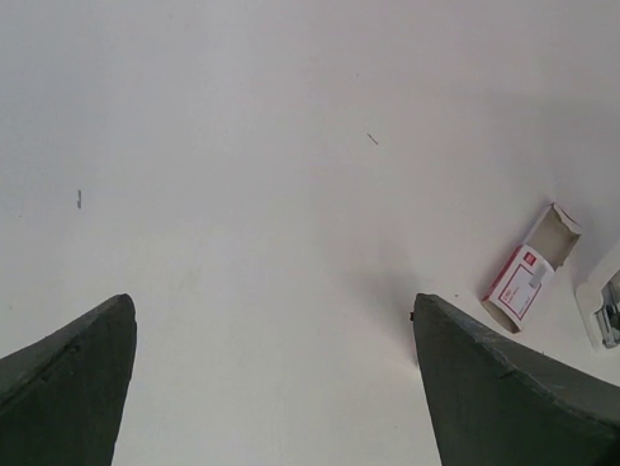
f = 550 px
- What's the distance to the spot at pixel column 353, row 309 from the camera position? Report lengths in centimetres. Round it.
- 41 cm
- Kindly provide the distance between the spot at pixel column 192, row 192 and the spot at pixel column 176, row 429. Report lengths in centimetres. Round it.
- 16 cm
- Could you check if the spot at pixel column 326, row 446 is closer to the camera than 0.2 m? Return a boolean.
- false
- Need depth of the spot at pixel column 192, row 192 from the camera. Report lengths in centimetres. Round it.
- 39 cm
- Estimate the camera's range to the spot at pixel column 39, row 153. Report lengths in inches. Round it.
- 14 in
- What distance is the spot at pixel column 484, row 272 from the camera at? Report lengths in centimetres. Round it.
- 47 cm
